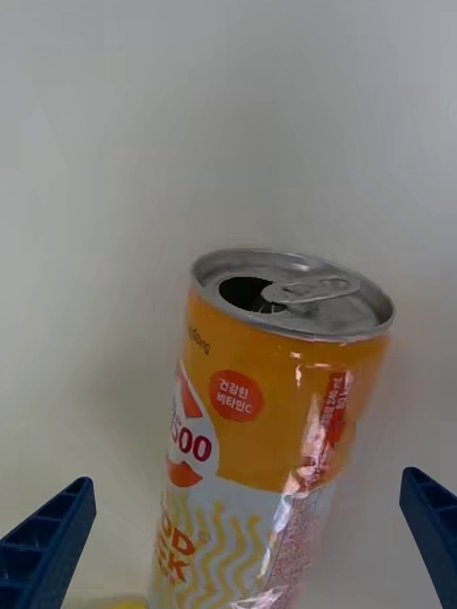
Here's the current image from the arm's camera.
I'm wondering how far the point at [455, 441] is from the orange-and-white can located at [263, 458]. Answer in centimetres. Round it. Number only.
7

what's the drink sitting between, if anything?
The drink can is between the two dark gripper fingers as seen in the view.

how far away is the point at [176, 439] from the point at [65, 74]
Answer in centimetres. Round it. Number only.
12

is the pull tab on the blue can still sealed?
The can is orange and white, and it's open.

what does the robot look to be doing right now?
It looks to be lining up its open gripper to grasp a drink can.

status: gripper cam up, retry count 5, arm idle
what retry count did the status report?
The status reported a retry count of 5.

